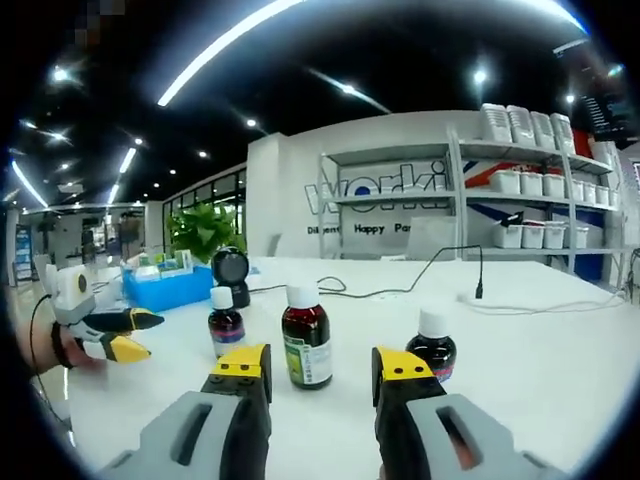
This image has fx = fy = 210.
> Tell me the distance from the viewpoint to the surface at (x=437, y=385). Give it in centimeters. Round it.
6 cm
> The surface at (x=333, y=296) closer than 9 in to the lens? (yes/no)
no
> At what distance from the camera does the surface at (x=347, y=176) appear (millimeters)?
2785 mm
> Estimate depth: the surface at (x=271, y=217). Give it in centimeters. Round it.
315 cm
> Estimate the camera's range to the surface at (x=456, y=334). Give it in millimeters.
264 mm
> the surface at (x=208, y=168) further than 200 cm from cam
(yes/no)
yes
